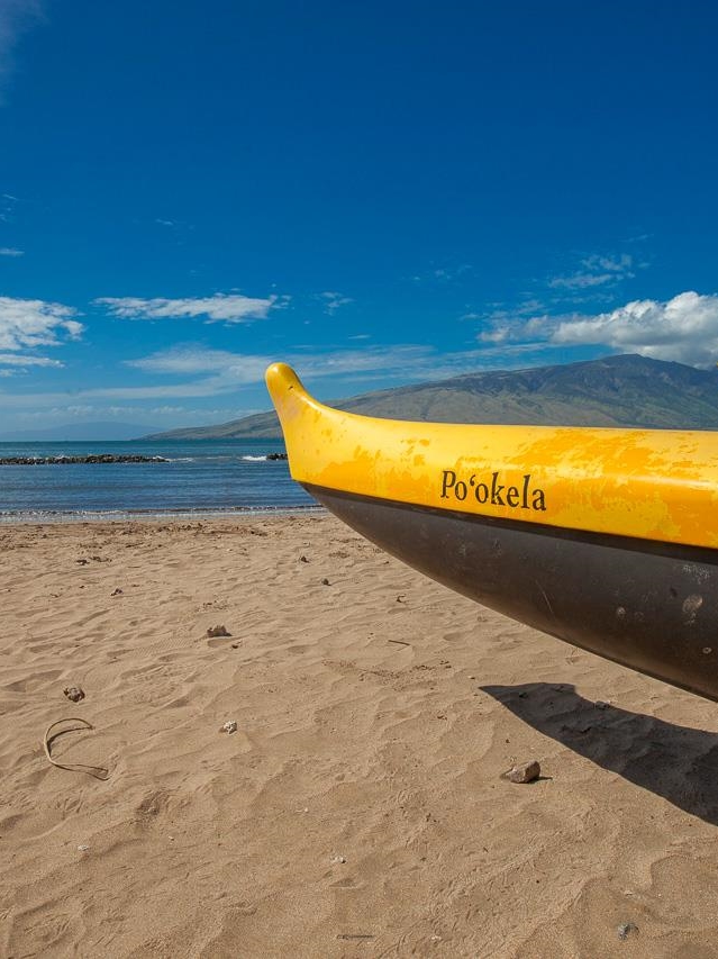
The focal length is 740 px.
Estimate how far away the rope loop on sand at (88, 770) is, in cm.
284.4
